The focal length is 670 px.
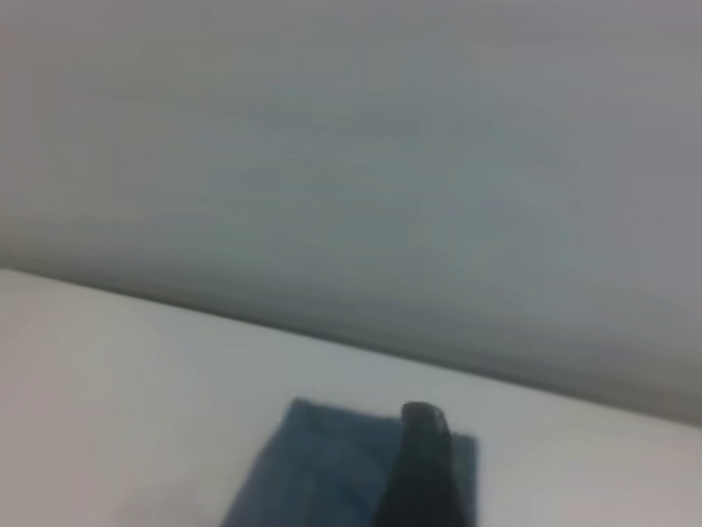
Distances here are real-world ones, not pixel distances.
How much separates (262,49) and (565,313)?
445mm

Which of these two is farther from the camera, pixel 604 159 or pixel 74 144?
pixel 74 144

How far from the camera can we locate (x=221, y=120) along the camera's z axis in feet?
2.47

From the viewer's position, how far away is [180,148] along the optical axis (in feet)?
2.64

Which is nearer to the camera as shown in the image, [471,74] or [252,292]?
[471,74]

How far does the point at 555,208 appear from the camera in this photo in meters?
0.68

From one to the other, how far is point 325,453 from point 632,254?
0.38m

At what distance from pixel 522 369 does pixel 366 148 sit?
367 mm

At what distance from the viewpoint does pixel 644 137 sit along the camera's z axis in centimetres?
59.8

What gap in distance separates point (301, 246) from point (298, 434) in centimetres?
23.8

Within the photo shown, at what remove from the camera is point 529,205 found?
2.259ft

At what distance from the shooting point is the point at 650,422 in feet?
2.46

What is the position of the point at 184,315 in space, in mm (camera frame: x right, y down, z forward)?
(-227, 66, 945)

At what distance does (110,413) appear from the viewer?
85.1cm

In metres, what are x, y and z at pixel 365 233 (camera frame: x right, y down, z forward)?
(0.025, -0.043, 0.796)

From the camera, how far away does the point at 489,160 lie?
668 mm

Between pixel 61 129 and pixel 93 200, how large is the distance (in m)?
0.12

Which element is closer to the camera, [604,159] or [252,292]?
[604,159]

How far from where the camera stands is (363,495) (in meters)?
0.68

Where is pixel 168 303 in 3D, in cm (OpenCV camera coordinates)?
(-28.1, 5.5, 106.2)

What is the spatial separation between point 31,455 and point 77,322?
0.20 meters
